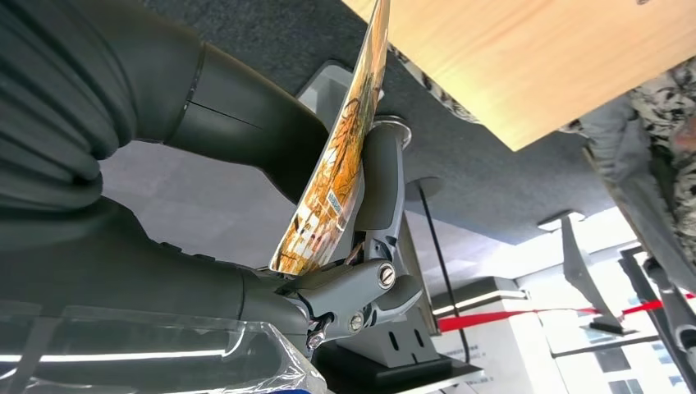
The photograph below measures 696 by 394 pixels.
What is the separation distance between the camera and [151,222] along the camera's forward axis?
6.745ft

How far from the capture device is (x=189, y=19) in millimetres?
1067

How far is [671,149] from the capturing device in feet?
2.16

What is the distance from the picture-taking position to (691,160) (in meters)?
0.62

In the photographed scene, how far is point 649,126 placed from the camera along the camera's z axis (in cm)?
68.3

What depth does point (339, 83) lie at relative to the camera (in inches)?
53.58

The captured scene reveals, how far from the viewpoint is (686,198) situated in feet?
2.03

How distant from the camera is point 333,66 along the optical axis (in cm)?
129.5
